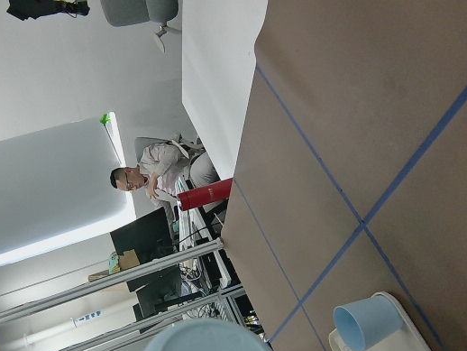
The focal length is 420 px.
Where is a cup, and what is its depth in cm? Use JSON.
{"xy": [364, 322], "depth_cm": 62.8}
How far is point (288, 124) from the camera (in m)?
0.808
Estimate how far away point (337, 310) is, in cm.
68.9
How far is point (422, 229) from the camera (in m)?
0.553
